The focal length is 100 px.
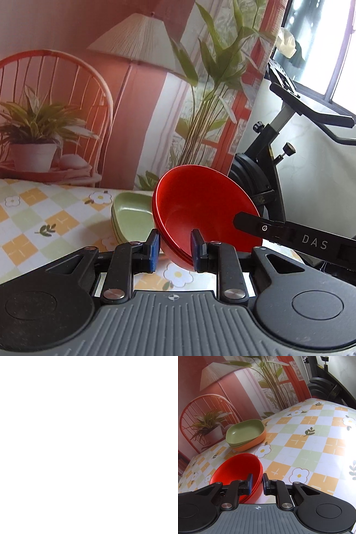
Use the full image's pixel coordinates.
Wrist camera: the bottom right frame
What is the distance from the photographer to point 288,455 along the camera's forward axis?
0.256 m

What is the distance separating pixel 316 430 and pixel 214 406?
0.568 metres

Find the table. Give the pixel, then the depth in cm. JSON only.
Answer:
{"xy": [316, 443], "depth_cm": 24.3}

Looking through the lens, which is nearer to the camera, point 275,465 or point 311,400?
point 275,465

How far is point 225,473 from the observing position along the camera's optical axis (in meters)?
0.191

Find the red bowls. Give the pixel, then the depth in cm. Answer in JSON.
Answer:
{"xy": [236, 469], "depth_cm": 19.4}

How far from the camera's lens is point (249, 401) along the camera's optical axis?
23.29 inches

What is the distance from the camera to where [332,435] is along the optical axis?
9.31 inches

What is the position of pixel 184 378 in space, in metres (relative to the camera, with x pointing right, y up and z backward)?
(-0.479, 0.421, -0.362)

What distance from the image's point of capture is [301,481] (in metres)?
0.187

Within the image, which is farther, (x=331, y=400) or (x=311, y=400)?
(x=331, y=400)

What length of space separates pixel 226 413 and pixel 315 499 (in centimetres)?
65.2

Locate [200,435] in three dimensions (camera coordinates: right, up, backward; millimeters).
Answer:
(-465, 71, -607)

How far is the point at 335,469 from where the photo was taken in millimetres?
166

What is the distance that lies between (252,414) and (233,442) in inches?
13.10

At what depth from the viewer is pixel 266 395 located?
594 mm

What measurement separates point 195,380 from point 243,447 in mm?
522

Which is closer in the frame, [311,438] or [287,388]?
[311,438]

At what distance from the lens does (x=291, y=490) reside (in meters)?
0.088
